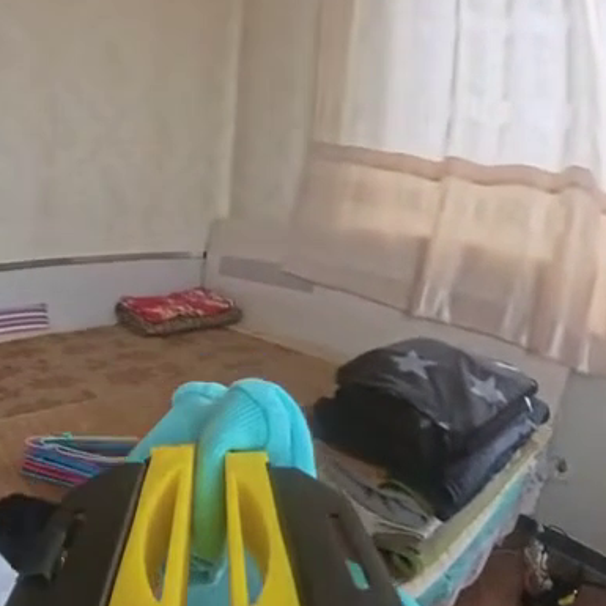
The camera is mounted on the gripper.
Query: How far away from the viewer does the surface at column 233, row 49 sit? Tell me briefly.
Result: Looks like 8.9ft.
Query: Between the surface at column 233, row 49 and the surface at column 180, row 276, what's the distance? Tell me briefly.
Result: About 5.0ft.
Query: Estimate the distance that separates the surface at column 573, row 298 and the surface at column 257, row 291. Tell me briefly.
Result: My estimate is 5.3ft.
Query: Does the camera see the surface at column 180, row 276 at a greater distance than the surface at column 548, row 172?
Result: Yes.
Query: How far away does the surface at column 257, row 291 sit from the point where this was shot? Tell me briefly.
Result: It's roughly 8.4ft from the lens.
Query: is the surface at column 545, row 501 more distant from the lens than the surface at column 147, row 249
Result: No.
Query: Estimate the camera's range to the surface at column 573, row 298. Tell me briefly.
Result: The camera is 5.1ft from the surface at column 573, row 298.
